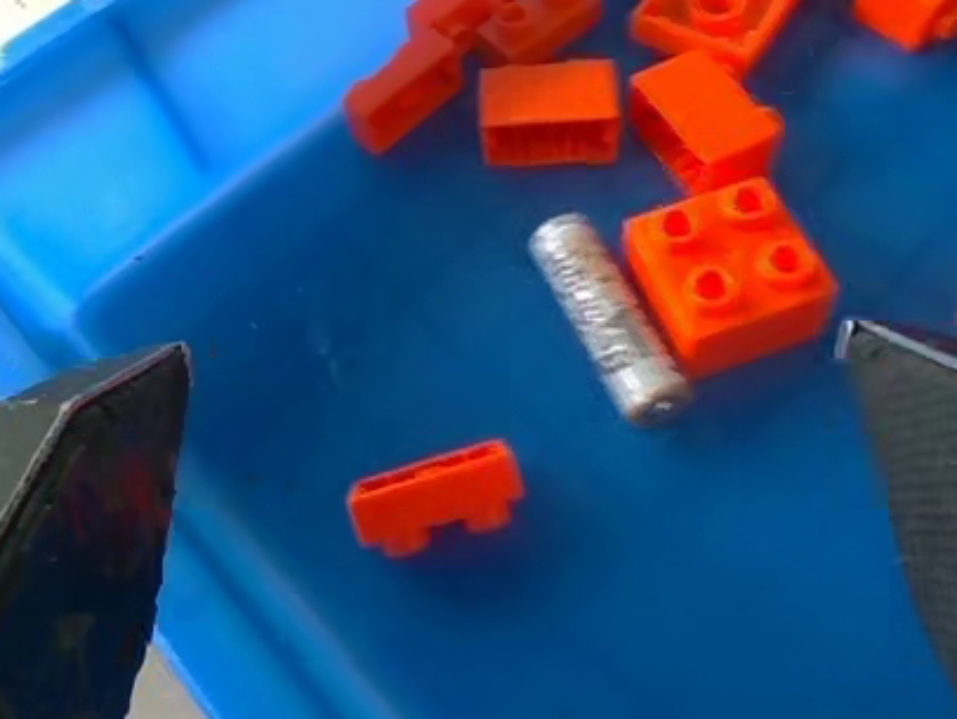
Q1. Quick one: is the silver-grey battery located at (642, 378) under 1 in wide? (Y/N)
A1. Y.

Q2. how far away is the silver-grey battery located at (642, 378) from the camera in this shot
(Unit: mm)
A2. 175

